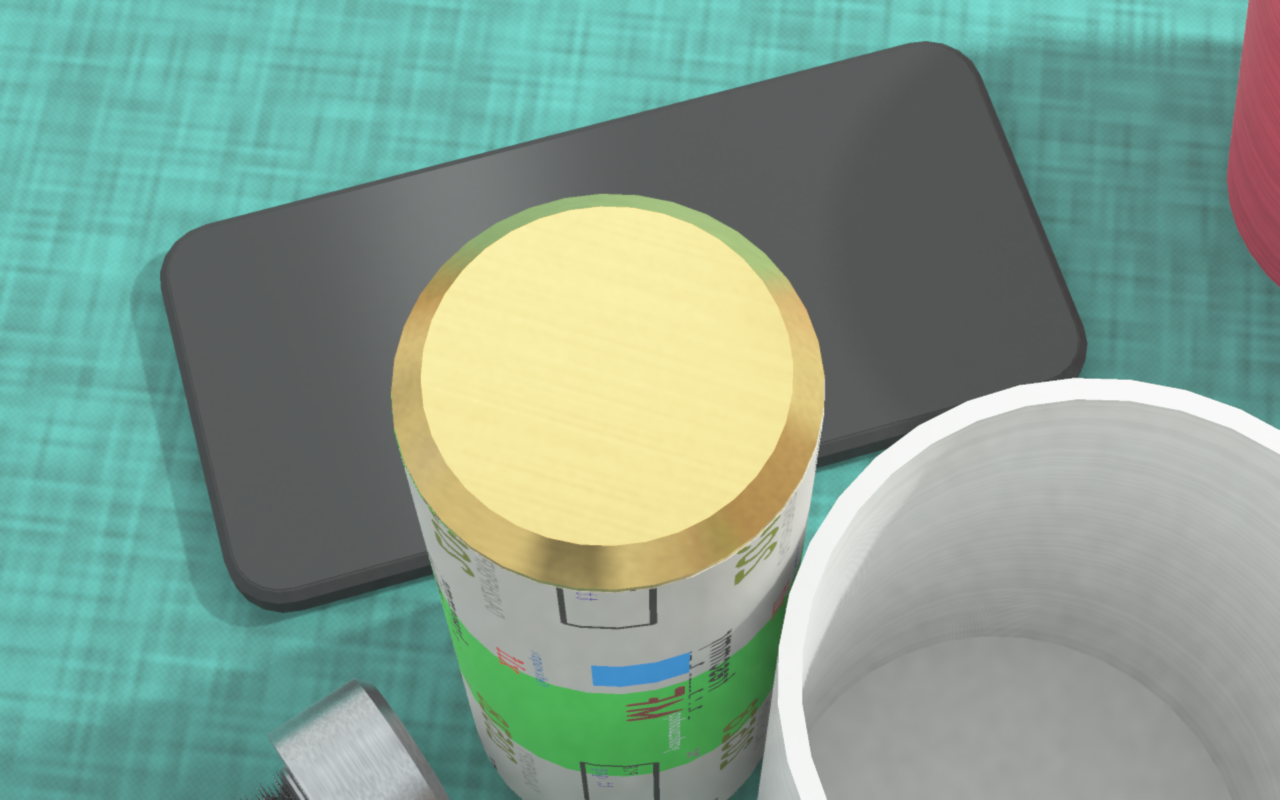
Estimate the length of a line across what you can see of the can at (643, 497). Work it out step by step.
Real span ≈ 4.9 cm
Opposite edges: (412, 497), (810, 497)
Span in pixels = 810 - 412 = 398 px
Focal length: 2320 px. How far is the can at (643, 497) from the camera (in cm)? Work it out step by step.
Distance from the camera = focal length × real span / span in pixels = 2320 × 4.9 / 398 = 28.6 cm
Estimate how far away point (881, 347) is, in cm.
42.0
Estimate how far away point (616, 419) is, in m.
0.28
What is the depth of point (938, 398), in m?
0.42
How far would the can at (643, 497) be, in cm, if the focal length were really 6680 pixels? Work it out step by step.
Distance from the camera = focal length × real span / span in pixels = 6680 × 4.9 / 398 = 82.2 cm
